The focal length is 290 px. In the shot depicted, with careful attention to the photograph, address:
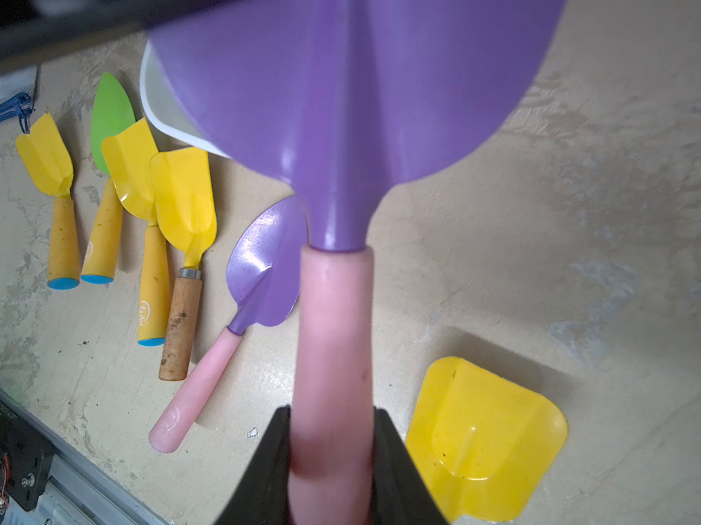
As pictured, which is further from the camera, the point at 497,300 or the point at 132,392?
the point at 132,392

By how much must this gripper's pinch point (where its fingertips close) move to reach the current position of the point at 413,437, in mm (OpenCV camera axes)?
(47, 57, 103)

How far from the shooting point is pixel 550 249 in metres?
0.193

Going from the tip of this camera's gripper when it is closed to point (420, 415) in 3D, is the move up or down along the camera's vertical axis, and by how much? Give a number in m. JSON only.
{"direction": "down", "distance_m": 0.042}

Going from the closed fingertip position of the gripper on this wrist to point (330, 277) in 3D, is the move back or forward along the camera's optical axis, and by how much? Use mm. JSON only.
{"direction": "back", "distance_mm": 27}

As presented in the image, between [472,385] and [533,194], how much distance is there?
0.119 meters

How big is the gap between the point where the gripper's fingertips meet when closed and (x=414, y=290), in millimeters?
133

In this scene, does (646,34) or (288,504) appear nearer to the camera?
(288,504)

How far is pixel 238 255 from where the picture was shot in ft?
0.811

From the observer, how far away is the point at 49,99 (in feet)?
1.174

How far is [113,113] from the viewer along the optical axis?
297 millimetres

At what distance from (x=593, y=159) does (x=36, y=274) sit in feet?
1.865

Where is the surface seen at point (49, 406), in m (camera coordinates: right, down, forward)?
(-0.353, 0.157, 0.322)

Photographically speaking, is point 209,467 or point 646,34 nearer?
point 646,34

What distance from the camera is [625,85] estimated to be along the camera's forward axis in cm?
18.8

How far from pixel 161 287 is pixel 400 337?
0.699 feet

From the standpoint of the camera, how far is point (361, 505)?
0.073 metres

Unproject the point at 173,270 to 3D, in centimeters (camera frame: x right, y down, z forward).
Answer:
(-17.3, 0.7, 27.6)

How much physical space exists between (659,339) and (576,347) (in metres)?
0.038

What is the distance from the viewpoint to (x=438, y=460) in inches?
8.00

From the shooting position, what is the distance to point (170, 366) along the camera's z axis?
235 mm

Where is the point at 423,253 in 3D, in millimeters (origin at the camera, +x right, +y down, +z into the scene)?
(51, -6, 214)

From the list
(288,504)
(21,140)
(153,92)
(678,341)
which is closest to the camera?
(288,504)

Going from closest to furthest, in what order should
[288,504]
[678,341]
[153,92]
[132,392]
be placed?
1. [288,504]
2. [678,341]
3. [153,92]
4. [132,392]

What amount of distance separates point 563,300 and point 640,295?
36mm

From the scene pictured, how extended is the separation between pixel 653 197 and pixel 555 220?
0.157ft

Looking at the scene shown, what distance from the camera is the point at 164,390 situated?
274 mm
